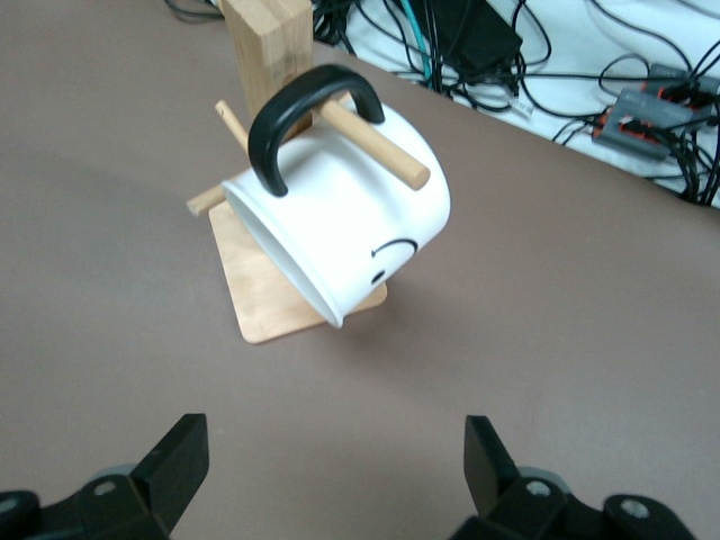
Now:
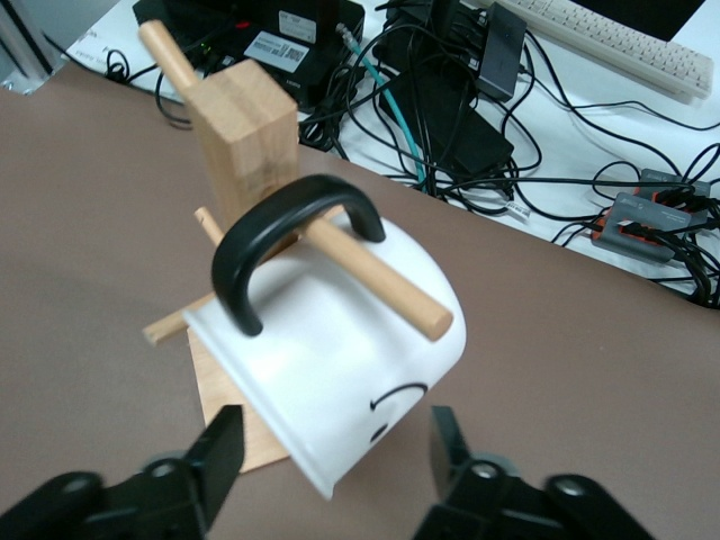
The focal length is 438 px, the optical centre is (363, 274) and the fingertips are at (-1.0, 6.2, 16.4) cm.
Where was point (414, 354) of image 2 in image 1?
[406, 216]
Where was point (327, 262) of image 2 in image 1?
[338, 138]
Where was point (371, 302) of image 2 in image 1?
[373, 170]
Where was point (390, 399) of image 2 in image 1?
[387, 249]
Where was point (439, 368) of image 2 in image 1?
[427, 230]
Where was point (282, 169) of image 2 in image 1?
[300, 59]
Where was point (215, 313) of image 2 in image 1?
[251, 180]
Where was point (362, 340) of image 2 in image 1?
[365, 201]
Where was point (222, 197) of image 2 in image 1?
[249, 85]
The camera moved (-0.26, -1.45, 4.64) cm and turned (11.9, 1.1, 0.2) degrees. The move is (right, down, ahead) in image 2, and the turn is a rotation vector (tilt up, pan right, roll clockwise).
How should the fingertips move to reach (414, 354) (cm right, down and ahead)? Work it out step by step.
Same point in image 1: (406, 216)
Lens distortion: small
With the camera's turn undone = (406, 216) rotated by (-11.9, -1.1, -0.2) degrees = (397, 307)
Parallax in y = 307 - 354 = -47 px
Pixels from centre = 307 - 274 = 33 px
Depth = (focal length * move down - pixels from centre * move ahead) / parallax = (438 * (-1.45) - 33 * 4.64) / (-47) = (-635.1 - 153.12) / (-47) = -788.22 / (-47) = 16.8 cm
Right of the camera = (x - centre x) * depth / focal length = (414 - 363) * 16.8 / 438 = 2.0 cm
Down from the camera = (y - centre y) * depth / focal length = (354 - 274) * 16.8 / 438 = 3.1 cm
From the fingertips = (right, down, depth) - fingertips = (2.0, 3.1, 16.8) - (-1.0, 6.2, 16.4) = (3.0, -3.1, 0.4) cm
Would the fingertips close on that exact spot? no
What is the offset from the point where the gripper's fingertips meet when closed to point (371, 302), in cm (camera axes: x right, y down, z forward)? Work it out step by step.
Same point in image 1: (373, 170)
Lens distortion: small
With the camera's turn undone = (373, 170) rotated by (-11.9, -1.1, -0.2) degrees = (364, 263)
Parallax in y = 263 - 302 = -39 px
Pixels from centre = 263 - 274 = -11 px
Depth = (focal length * move down - pixels from centre * move ahead) / parallax = (438 * (-1.45) - (-11) * 4.64) / (-39) = (-635.1 - (-51.04)) / (-39) = -584.06 / (-39) = 15.0 cm
Right of the camera = (x - centre x) * depth / focal length = (371 - 363) * 15.0 / 438 = 0.3 cm
Down from the camera = (y - centre y) * depth / focal length = (302 - 274) * 15.0 / 438 = 1.0 cm
From the fingertips = (right, down, depth) - fingertips = (0.3, 1.0, 15.0) - (-1.0, 6.2, 16.4) = (1.3, -5.2, -1.4) cm
Would the fingertips close on that exact spot? no
